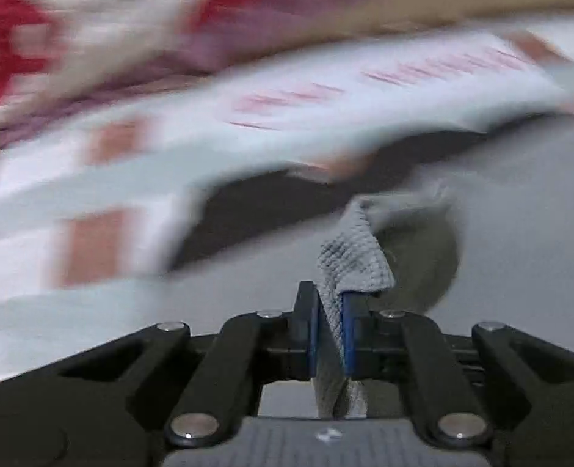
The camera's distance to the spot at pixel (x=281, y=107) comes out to 398 millimeters.
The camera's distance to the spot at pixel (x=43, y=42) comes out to 418 millimeters.
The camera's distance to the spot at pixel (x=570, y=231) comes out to 226 millimeters.
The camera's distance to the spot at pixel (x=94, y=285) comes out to 308 millimeters.
